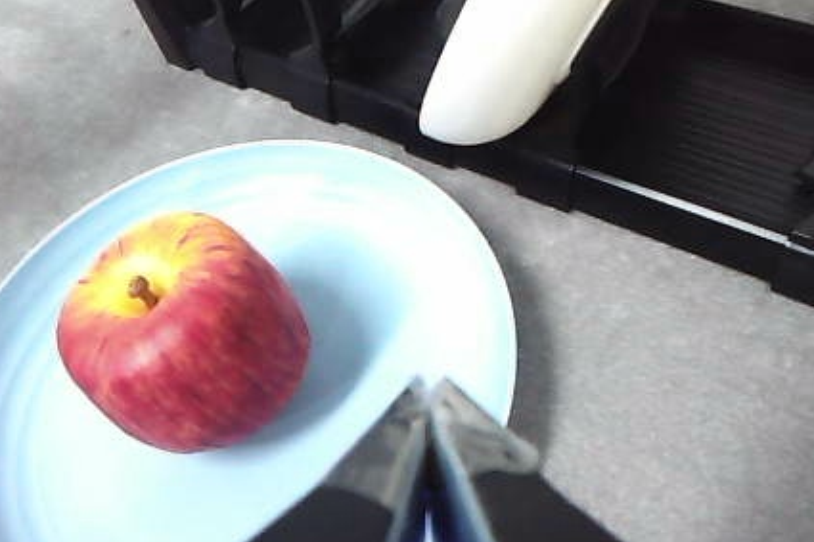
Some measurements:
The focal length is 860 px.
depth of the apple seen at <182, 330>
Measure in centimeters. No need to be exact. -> 24 cm
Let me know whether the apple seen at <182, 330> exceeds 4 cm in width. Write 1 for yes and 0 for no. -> 1
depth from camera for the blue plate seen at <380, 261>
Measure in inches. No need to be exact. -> 13 in
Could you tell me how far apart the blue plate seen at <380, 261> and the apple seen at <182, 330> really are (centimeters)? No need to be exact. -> 10 cm
